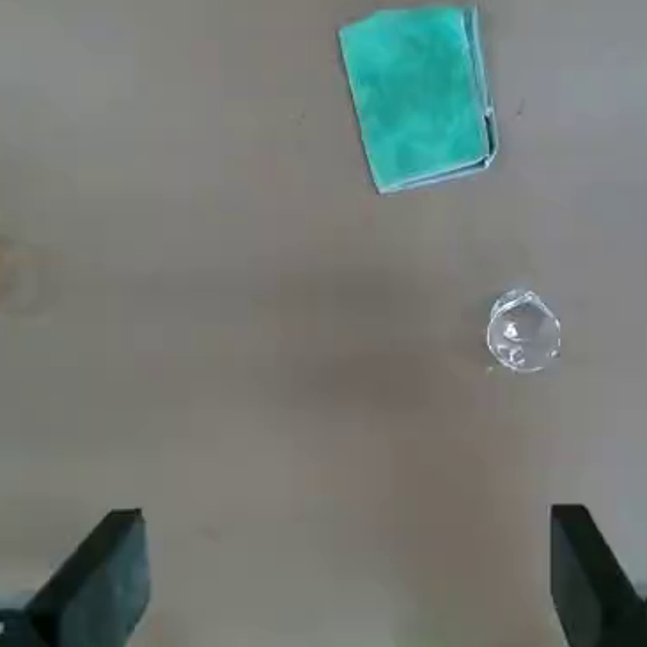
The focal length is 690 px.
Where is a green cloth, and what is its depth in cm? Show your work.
Location: (415, 64)
Edges: (405, 9), (433, 182)
Size in pixels = sqrt((433 - 405)**2 + (182 - 9)**2) = 175 px
Actual size ~ 14.8 cm
Depth = focal length * actual size / size in pixels = 690 * 14.8 / 175 = 58.4 cm
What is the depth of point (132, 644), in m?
0.736
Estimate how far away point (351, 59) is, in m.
0.592
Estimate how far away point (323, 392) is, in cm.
66.3
